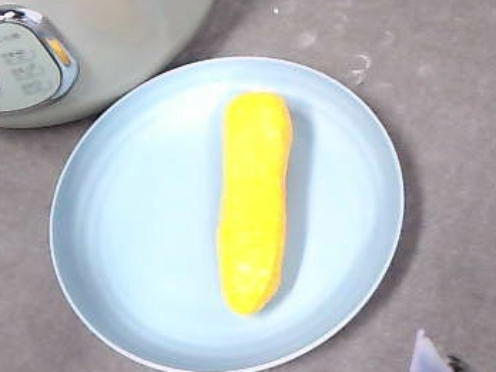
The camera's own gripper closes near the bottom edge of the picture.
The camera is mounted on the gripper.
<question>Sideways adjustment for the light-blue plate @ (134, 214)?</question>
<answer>left by 3.8 cm</answer>
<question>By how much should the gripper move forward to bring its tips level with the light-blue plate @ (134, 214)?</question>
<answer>25.5 cm</answer>
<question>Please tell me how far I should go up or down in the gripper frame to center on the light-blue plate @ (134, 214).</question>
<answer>down by 5.3 cm</answer>
